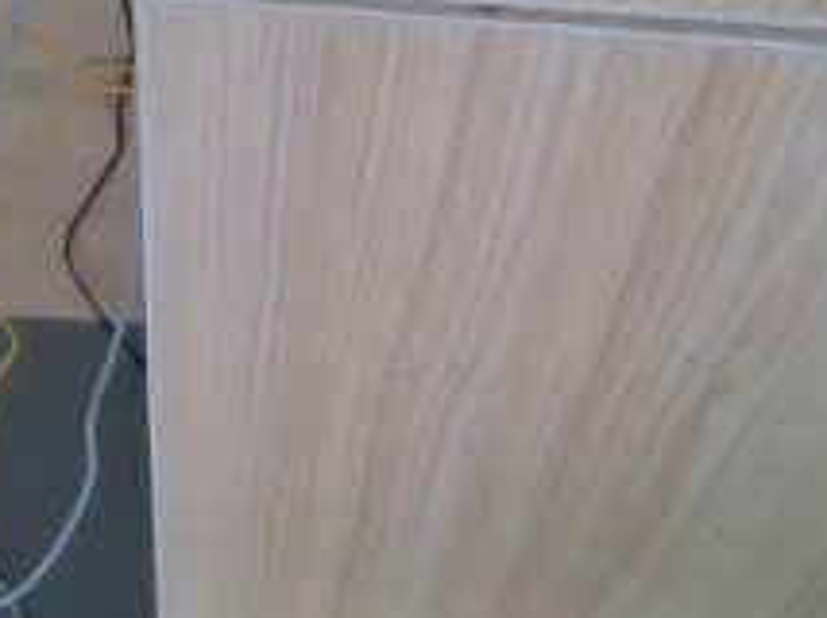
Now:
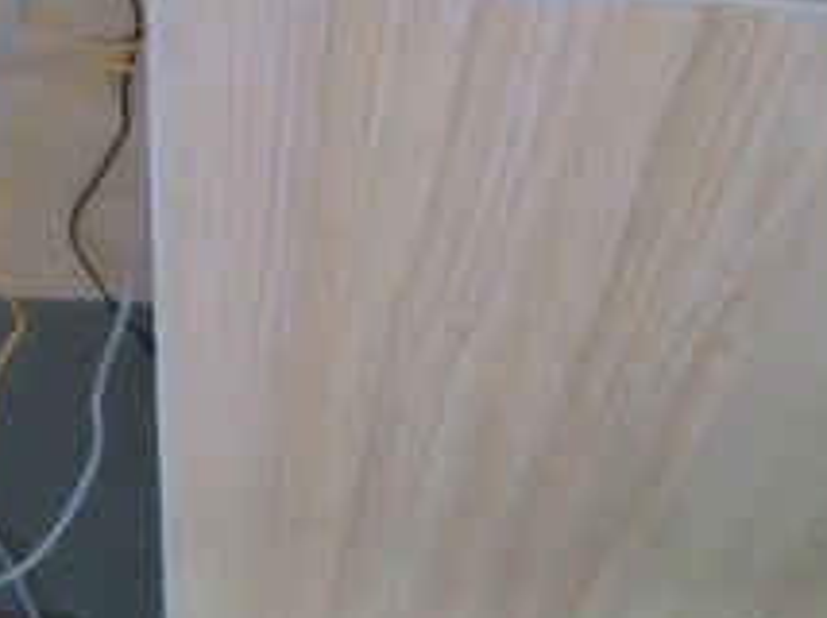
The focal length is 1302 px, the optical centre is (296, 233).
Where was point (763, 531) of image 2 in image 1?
[767, 569]
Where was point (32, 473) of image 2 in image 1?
[26, 496]
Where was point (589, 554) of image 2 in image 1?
[590, 592]
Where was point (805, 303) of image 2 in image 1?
[811, 344]
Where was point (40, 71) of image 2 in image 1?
[34, 91]
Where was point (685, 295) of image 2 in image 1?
[689, 336]
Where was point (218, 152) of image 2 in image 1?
[211, 194]
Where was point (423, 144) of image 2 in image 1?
[420, 186]
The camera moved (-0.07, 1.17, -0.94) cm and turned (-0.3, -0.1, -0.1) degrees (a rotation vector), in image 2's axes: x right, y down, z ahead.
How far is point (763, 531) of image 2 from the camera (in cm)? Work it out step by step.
Same point in image 1: (767, 569)
Lens distortion: small
With the camera's turn undone = (767, 569) rotated by (0.3, 0.1, 0.1) degrees = (768, 563)
Shift in y = 563 − 531 = 32 px
Pixels from centre = 563 − 233 = 330 px
Depth = (focal length × move down − pixels from centre × move ahead) ÷ shift = (1302 × 1.17 − 330 × (-0.94)) ÷ 32 = (1523.34 − (-310.2)) ÷ 32 = 1833.54 ÷ 32 = 57.3 cm
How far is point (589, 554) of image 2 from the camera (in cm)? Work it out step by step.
Same point in image 1: (590, 592)
Lens distortion: small
With the camera's turn undone = (590, 592) rotated by (0.3, 0.1, 0.1) degrees = (591, 585)
Shift in y = 585 − 554 = 31 px
Pixels from centre = 585 − 233 = 352 px
Depth = (focal length × move down − pixels from centre × move ahead) ÷ shift = (1302 × 1.17 − 352 × (-0.94)) ÷ 31 = (1523.34 − (-330.88)) ÷ 31 = 1854.22 ÷ 31 = 59.8 cm
